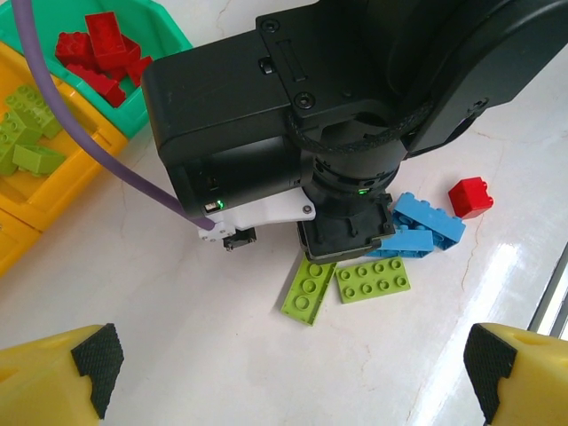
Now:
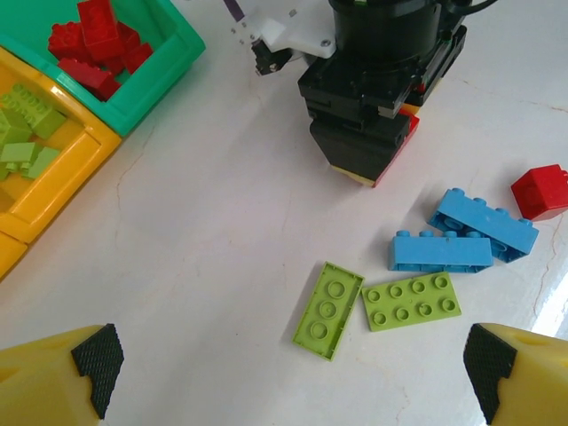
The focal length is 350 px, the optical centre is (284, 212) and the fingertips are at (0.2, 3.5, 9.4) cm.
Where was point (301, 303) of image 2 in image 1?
[288, 281]
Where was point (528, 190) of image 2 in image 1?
[459, 195]
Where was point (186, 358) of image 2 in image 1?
[188, 328]
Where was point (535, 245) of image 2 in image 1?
[463, 236]
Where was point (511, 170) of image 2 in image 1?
[448, 180]
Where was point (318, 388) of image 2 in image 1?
[301, 348]
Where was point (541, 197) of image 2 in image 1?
[468, 201]
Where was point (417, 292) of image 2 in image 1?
[378, 272]
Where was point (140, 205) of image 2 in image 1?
[144, 199]
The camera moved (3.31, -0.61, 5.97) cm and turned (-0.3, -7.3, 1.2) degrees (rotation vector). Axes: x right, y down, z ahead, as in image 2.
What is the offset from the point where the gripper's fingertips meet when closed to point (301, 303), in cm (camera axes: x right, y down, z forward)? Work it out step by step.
In image 1: (288, 281)
Lens distortion: small
Without the rotation = (288, 281) rotated by (0.3, 7.3, -1.2) degrees = (334, 279)
Shift in x = 334 − 301 = 33 px
Pixels from centre = 334 − 284 = 50 px
Depth = (focal length × move right − pixels from centre × move ahead) / shift = (350 × 3.31 − 50 × 5.97) / 33 = (1158.5 − 298.5) / 33 = 860 / 33 = 26.1 cm
Right of the camera = (x − centre x) × depth / focal length = (301 − 284) × 26.1 / 350 = 1.3 cm
Down from the camera = (y − centre y) × depth / focal length = (303 − 212) × 26.1 / 350 = 6.8 cm
Offset = (right, down, depth) − fingertips = (1.3, 6.8, 26.1) − (0.2, 3.5, 9.4) = (1.1, 3.3, 16.7) cm
Would the fingertips close on that exact spot? no
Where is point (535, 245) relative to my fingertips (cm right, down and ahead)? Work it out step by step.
In image 1: (463, 236)
Lens distortion: small, but the shift is too small to rely on once the turn is undone
Depth by eye ≈ 25.6 cm
Right of the camera ≈ 18.6 cm
Down from the camera ≈ 2.4 cm
Offset = (right, down, depth) − fingertips = (18.6, 2.4, 25.6) − (0.2, 3.5, 9.4) = (18.4, -1.1, 16.2) cm
Would the fingertips close on that exact spot? no
